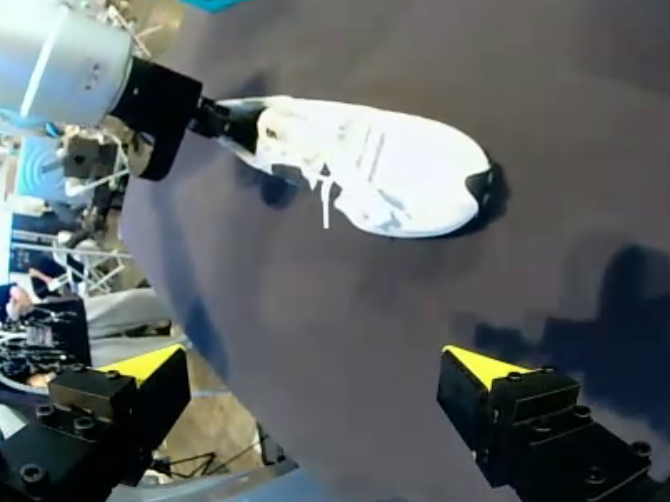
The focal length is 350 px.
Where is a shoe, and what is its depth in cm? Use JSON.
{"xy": [412, 177], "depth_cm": 24.7}
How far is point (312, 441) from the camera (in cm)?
35.8
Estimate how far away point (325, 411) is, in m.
0.35
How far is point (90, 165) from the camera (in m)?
2.32
